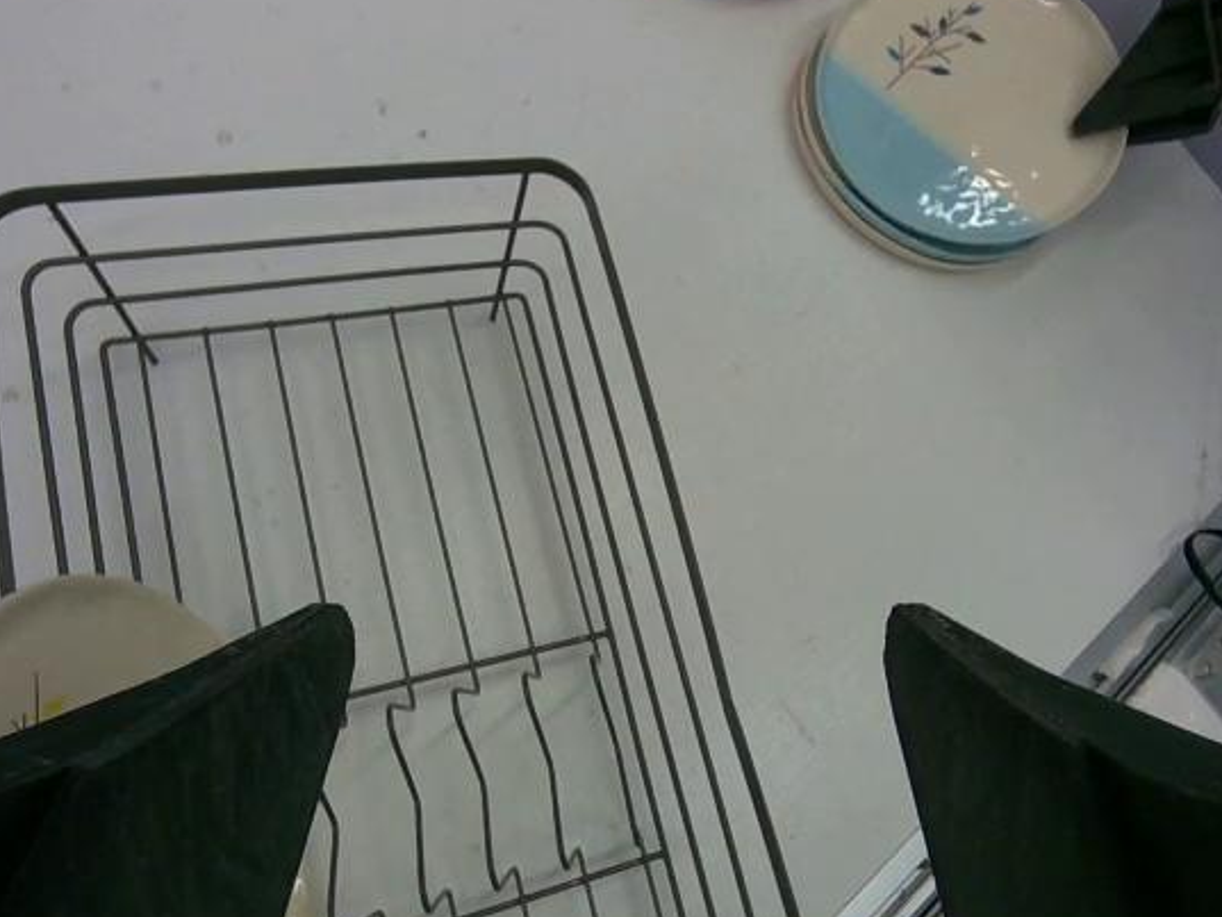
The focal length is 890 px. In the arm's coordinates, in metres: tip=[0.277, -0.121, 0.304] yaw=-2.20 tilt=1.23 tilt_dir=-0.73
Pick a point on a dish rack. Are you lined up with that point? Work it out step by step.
Dish rack: at (276, 392)
Where the gripper would land, going straight down: (472, 756)
Error right in the picture: about -0.108 m
Error up in the picture: about 0.176 m
Picture right, in the arm's axes = (cos(yaw), sin(yaw)) = (cos(-2.20), sin(-2.20)) = (-0.589, -0.808)
Picture up, in the arm's axes = (-sin(yaw), cos(yaw)) = (0.808, -0.589)
Move = error right * picture right + error up * picture up = -0.108 * (-0.589, -0.808) + 0.176 * (0.808, -0.589) = (0.206, -0.016) m
Goal = tip + move = (0.277, -0.121) + (0.206, -0.016) = (0.483, -0.137) m
Distance to move = sqrt(0.206^2 + (-0.016)^2) = 0.207 m
Lined up (within 0.02 m)? 0.207 >= 0.02, so no
